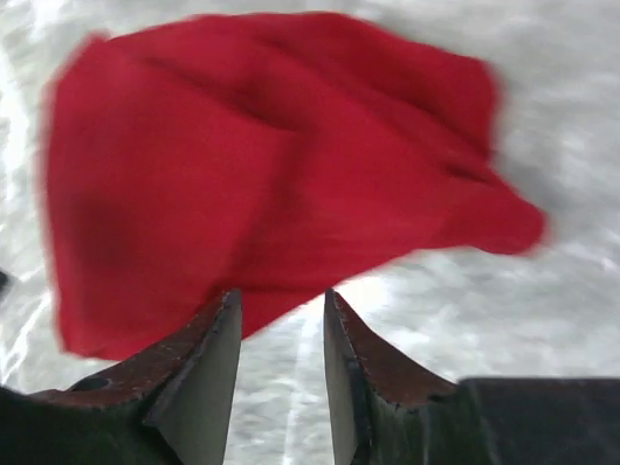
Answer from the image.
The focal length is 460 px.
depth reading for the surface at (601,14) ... 22.3 centimetres
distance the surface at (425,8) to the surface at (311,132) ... 10.0 centimetres
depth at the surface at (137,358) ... 8.8 centimetres
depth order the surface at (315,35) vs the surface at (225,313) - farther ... The surface at (315,35)
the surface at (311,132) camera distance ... 20.9 centimetres
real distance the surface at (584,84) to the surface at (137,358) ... 24.2 centimetres
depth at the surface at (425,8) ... 24.4 centimetres
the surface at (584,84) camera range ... 23.1 centimetres
